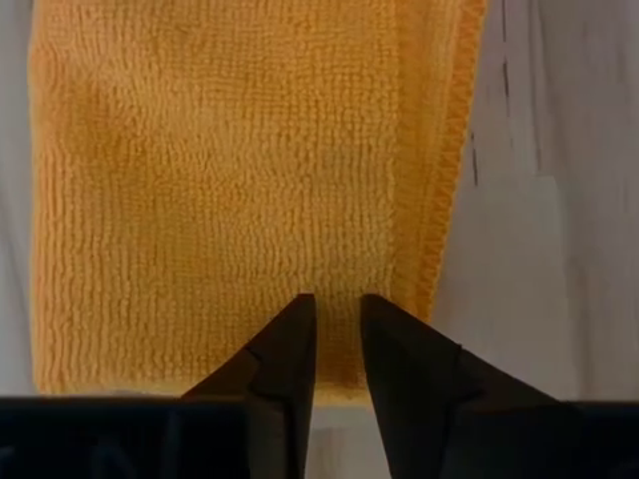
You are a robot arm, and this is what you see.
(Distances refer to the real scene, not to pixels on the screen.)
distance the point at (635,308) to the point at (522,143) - 0.05 m
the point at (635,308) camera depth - 0.12 m
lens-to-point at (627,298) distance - 0.12 m
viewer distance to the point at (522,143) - 0.12 m
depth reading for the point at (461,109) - 0.11 m
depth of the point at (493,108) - 0.12 m
